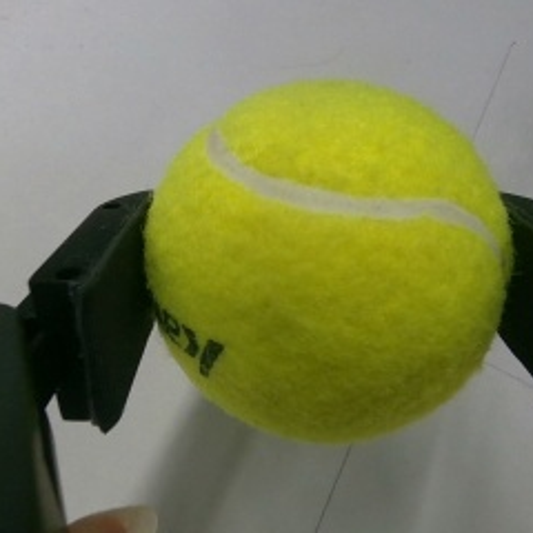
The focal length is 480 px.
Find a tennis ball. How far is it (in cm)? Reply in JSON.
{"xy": [329, 236], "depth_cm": 7.2}
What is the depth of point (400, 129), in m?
0.080
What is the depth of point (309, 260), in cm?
7.2
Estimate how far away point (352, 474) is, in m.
0.136
